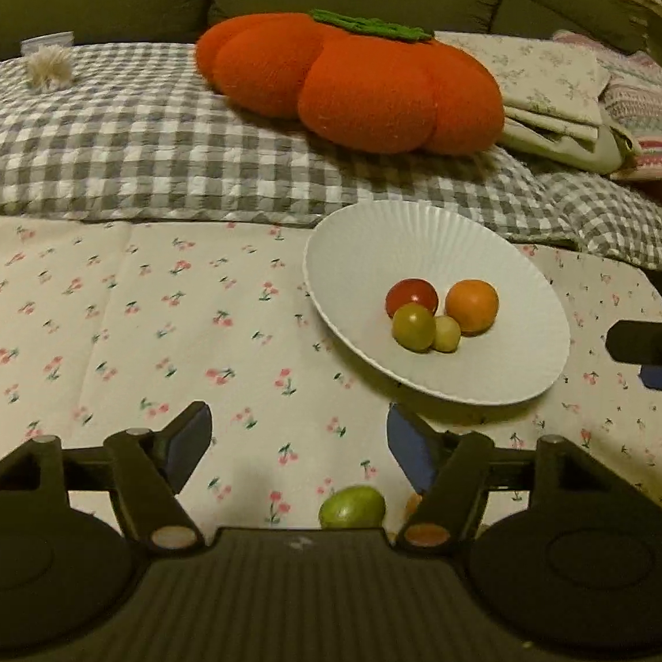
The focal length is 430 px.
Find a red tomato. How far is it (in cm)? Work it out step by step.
Position in the image: (411, 298)
Edges: (385, 299), (437, 294)
Size in the image = √((437 − 385)² + (299 − 294)²) = 52 px
True size ≈ 3.8 cm
Depth = focal length × true size ÷ size in the image = 430 × 3.8 ÷ 52 = 31.4 cm
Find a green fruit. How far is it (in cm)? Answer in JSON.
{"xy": [352, 508], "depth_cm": 19.1}
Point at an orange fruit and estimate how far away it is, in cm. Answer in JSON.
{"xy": [472, 305], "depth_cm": 29.7}
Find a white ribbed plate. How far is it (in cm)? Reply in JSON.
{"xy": [421, 234], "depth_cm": 36.4}
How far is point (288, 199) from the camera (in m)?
0.369
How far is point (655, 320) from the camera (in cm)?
37.0
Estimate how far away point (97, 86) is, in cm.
42.8
